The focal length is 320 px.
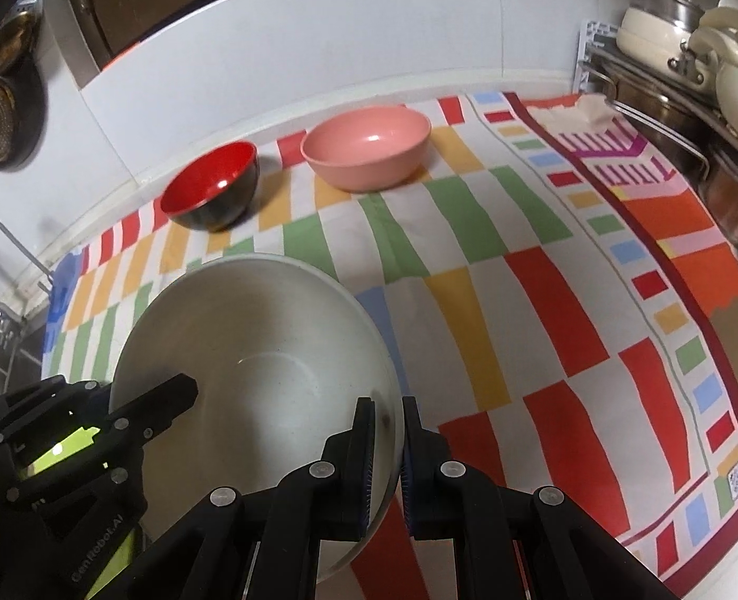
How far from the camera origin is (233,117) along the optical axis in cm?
36.8

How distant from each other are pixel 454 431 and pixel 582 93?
0.536 metres

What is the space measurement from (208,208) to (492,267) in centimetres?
25.6

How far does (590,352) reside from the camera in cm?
18.5

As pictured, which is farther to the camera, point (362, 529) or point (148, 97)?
point (148, 97)

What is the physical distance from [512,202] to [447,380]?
18.5cm

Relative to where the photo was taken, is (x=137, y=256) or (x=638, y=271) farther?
(x=137, y=256)

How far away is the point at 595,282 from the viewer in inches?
8.40

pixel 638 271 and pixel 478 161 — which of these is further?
pixel 478 161

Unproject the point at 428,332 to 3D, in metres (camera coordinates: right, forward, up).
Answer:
(0.040, 0.217, -0.022)

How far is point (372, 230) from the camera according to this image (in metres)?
0.279

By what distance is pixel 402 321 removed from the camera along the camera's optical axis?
224mm

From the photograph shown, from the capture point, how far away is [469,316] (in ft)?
0.716

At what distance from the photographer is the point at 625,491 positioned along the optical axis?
12.7cm

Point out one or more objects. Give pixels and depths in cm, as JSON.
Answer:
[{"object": "wall", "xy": [213, 70], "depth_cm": 30.4}]

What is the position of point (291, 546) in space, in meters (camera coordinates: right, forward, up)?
(-0.016, 0.049, -0.048)

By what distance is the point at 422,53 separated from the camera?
0.342 m

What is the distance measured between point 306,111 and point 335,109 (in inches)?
1.50
